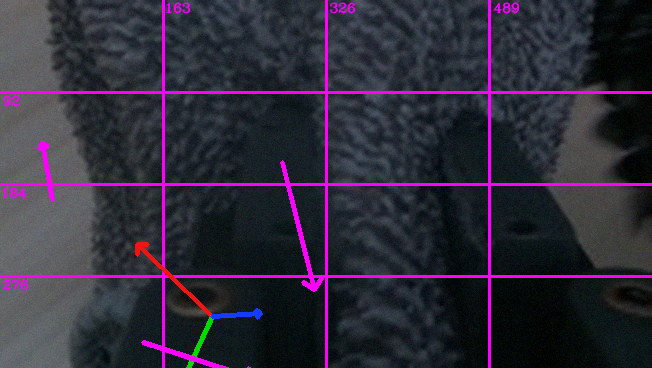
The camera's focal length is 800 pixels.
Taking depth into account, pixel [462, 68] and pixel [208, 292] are 5.0 centimetres apart.
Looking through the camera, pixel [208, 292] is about 7.3 centimetres away.
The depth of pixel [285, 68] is 10.5 centimetres.
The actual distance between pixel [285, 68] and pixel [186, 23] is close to 1.5 centimetres.
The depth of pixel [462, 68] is 10.5 centimetres.
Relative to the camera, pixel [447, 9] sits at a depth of 10.5 centimetres.
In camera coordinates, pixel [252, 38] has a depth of 10.6 centimetres.
